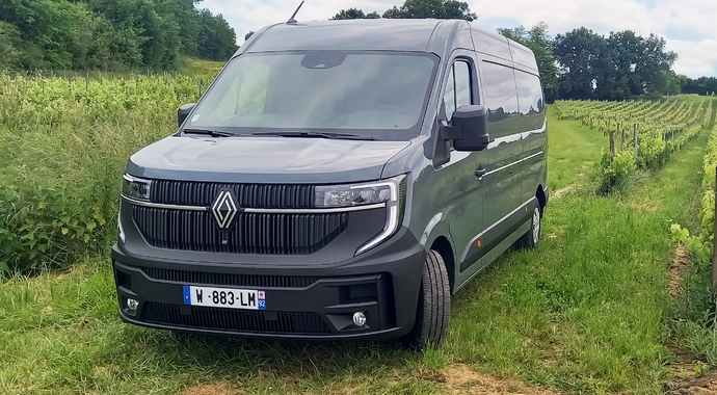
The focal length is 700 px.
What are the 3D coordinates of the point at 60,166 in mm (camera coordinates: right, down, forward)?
(-2990, -308, 7062)

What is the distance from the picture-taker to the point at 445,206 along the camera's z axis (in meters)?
4.53

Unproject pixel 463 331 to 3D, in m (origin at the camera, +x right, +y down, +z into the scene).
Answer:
(0.74, 0.93, 4.90)

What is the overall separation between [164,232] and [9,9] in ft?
230

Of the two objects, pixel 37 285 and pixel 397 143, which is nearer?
pixel 397 143

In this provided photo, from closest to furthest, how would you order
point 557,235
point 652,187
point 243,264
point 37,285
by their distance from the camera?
point 243,264, point 37,285, point 557,235, point 652,187

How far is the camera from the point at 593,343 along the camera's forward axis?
4.71 metres

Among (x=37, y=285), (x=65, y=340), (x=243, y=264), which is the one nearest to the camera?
(x=243, y=264)

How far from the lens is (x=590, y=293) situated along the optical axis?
5.93m

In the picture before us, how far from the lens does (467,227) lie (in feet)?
16.5

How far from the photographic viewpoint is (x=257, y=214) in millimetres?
3787

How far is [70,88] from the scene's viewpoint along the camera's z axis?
20250mm

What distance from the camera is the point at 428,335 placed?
4.34 m

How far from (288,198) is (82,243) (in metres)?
3.91

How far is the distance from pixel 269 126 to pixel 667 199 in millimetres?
10364

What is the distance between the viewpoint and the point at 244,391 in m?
4.03

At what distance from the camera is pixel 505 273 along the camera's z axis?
682cm

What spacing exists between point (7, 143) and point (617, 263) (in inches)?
255

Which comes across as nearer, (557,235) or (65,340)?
(65,340)

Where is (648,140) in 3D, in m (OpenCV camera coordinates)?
(8.14, -1.59, 19.72)

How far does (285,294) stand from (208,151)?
3.49 feet

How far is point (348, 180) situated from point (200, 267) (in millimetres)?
947

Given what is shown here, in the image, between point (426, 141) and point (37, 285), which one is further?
point (37, 285)
